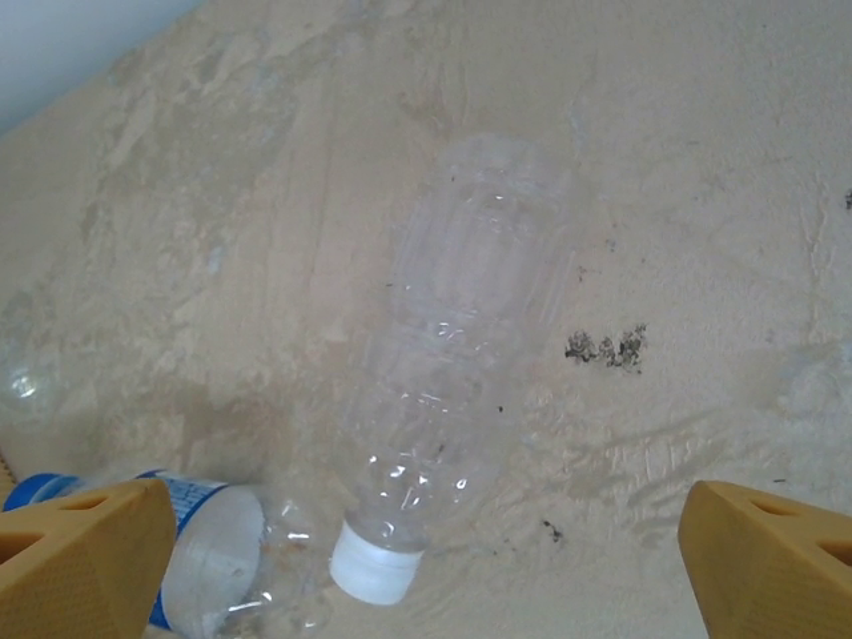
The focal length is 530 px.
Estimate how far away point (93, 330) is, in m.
0.294
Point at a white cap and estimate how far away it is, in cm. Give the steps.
Location: (374, 573)
Opposite edges: (333, 553), (410, 583)
Apparent span = sqrt((410 - 333)**2 + (583 - 553)**2) = 83 px
True span ~ 2.9 cm
Depth = focal length * true span / apparent span = 530 * 2.9 / 83 = 18.5 cm
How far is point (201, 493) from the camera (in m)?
0.207
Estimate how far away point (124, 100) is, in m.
0.314
